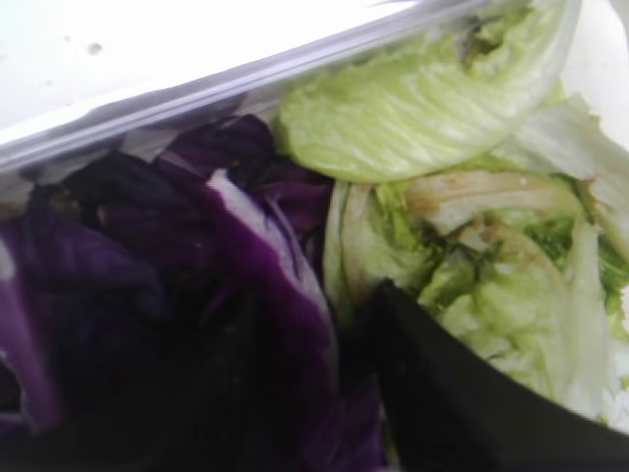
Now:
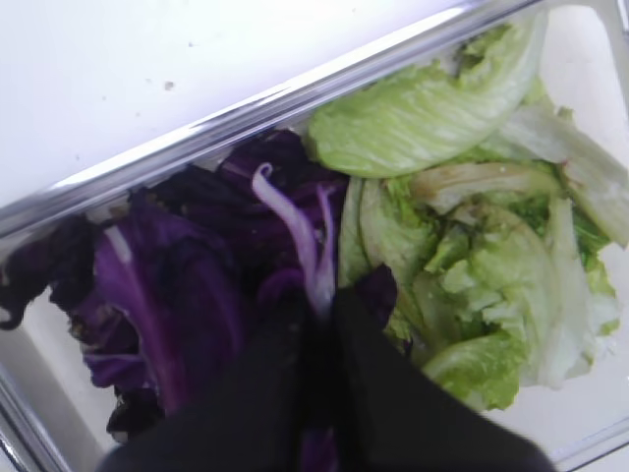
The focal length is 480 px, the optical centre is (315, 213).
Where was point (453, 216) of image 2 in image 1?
[458, 238]
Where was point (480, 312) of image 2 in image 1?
[483, 362]
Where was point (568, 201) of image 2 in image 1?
[596, 227]
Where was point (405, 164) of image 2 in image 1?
[399, 167]
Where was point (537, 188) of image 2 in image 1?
[560, 208]
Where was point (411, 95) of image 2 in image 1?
[413, 80]
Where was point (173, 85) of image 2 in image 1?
[100, 48]
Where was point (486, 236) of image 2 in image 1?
[497, 266]
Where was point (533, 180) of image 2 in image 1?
[556, 198]
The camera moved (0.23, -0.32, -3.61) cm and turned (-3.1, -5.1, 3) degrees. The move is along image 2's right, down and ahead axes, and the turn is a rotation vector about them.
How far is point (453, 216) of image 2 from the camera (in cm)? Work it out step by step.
Same point in image 1: (458, 238)
Lens distortion: small
Without the rotation = (458, 238) rotated by (3.1, 5.1, -3) degrees = (506, 203)
Shift in x = 506 − 453 = 53 px
Pixels from centre = 506 − 315 = 191 px
Depth = (focal length × move right − pixels from centre × move ahead) / shift = (480 × 0.23 − 191 × (-3.61)) / 53 = (110.4 − (-689.51)) / 53 = 799.91 / 53 = 15.1 cm
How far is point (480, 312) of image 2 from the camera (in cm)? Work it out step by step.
Same point in image 1: (483, 362)
Lens distortion: small
Without the rotation = (483, 362) rotated by (3.1, 5.1, -3) degrees = (537, 329)
Shift in x = 537 − 480 = 57 px
Pixels from centre = 537 − 315 = 222 px
Depth = (focal length × move right − pixels from centre × move ahead) / shift = (480 × 0.23 − 222 × (-3.61)) / 57 = (110.4 − (-801.42)) / 57 = 911.82 / 57 = 16.0 cm
